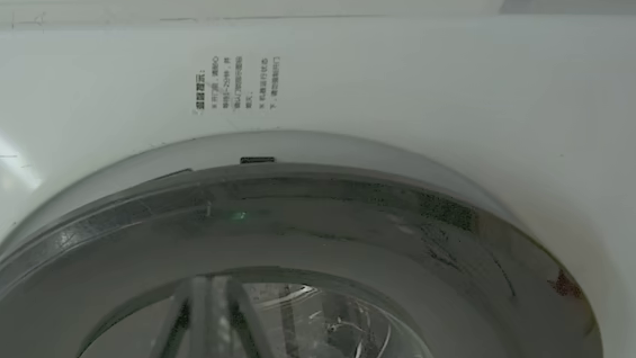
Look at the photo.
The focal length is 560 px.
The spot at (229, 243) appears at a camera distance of 32.3 cm.
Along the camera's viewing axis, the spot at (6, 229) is 33.9 cm out.
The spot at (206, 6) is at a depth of 33.7 cm.
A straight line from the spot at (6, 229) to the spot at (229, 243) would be 15.6 cm long.
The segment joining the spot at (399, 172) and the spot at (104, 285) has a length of 18.8 cm.
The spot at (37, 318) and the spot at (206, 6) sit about 22.0 cm from each other.
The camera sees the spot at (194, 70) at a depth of 32.1 cm.
